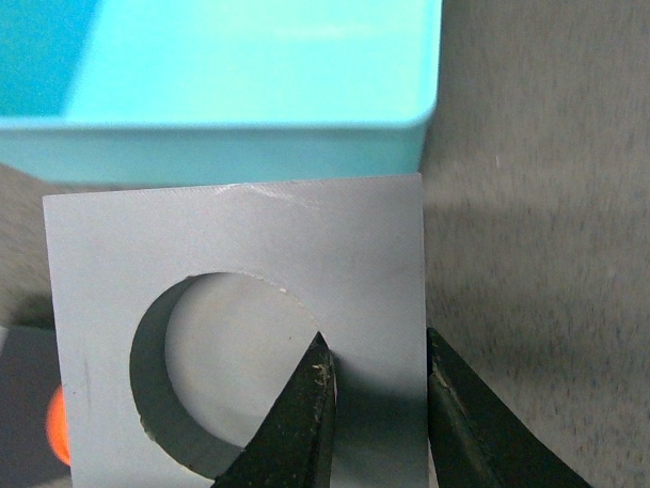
(1) How far back from the surface at (145, 381) is the surface at (557, 269) along the optical axis? Use cm.
Solution: 14.8 cm behind.
(2) What is the distance between the camera and the surface at (543, 376)? Use cm.
Solution: 23.7 cm or so.
(3) Can you measure the surface at (145, 381) to the surface at (448, 182)? Use cm.
Solution: They're about 23.1 cm apart.
